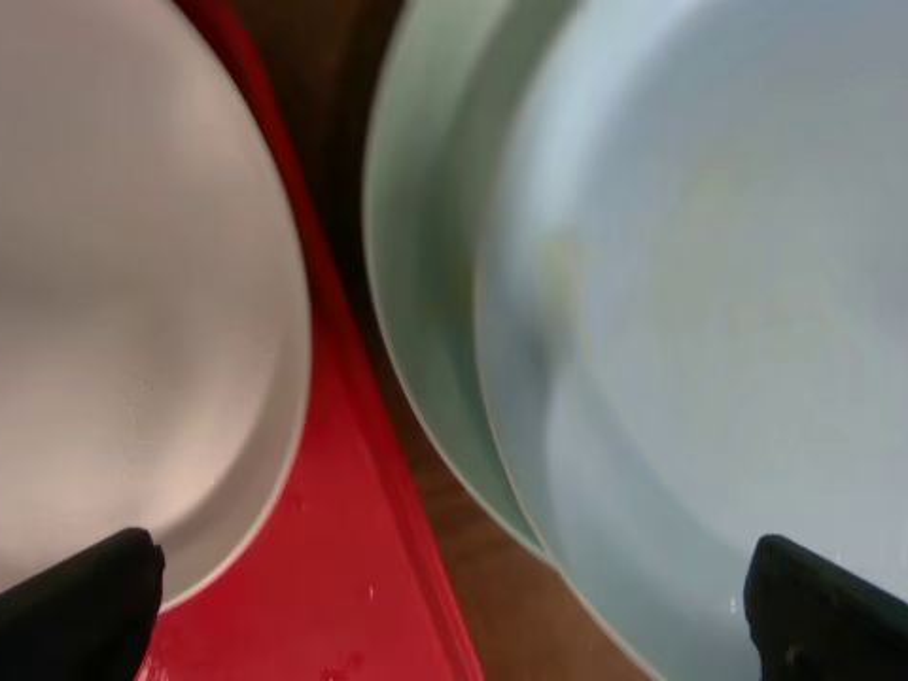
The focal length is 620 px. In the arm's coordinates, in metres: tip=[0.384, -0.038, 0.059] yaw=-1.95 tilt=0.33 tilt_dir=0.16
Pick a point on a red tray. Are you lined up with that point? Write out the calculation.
Red tray: at (331, 608)
Going straight down, the gripper lands at: (489, 456)
Gap right in the image ≈ -0.047 m
Gap up in the image ≈ -0.054 m
Image right, in the arm's axes = (cos(yaw), sin(yaw)) = (cos(-1.95), sin(-1.95)) = (-0.370, -0.929)
Image up, in the arm's axes = (-sin(yaw), cos(yaw)) = (0.929, -0.370)
Move = gap right × image right + gap up × image up = -0.047 × (-0.370, -0.929) + (-0.054) × (0.929, -0.370) = (-0.033, 0.064) m
Target = tip + move = (0.384, -0.038) + (-0.033, 0.064) = (0.351, 0.026) m
Length of the move = √((-0.033)² + 0.064²) = 0.072 m
Lined up (within 0.02 m)? 0.072 ≥ 0.02, so no
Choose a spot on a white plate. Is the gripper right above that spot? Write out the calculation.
White plate: at (80, 294)
Going straight down, the gripper lands at: (489, 456)
Gap right in the image ≈ -0.113 m
Gap up in the image ≈ 0.036 m
Image right, in the arm's axes = (cos(yaw), sin(yaw)) = (cos(-1.95), sin(-1.95)) = (-0.370, -0.929)
Image up, in the arm's axes = (-sin(yaw), cos(yaw)) = (0.929, -0.370)
Move = gap right × image right + gap up × image up = -0.113 × (-0.370, -0.929) + 0.036 × (0.929, -0.370) = (0.075, 0.092) m
Target = tip + move = (0.384, -0.038) + (0.075, 0.092) = (0.459, 0.054) m
Length of the move = √(0.075² + 0.092²) = 0.119 m
Lined up (within 0.02 m)? 0.119 ≥ 0.02, so no
